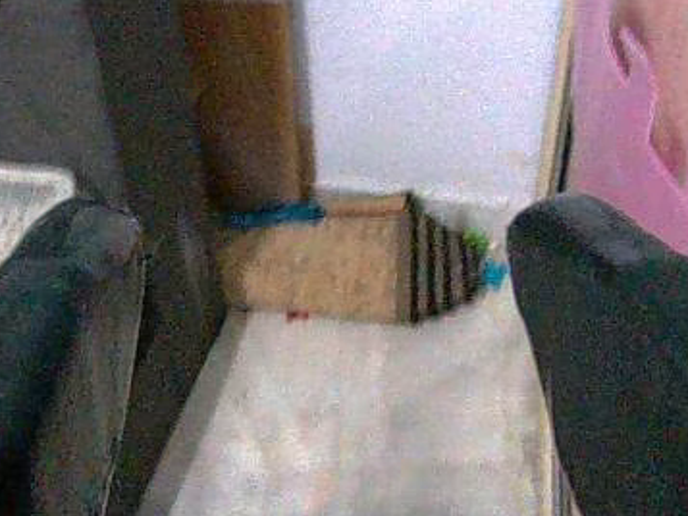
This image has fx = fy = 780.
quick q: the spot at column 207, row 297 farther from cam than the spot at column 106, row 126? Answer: Yes
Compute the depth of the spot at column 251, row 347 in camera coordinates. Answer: Around 1150 mm
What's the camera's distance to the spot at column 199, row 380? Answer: Around 1104 mm
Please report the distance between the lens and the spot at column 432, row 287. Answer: Around 1195 mm
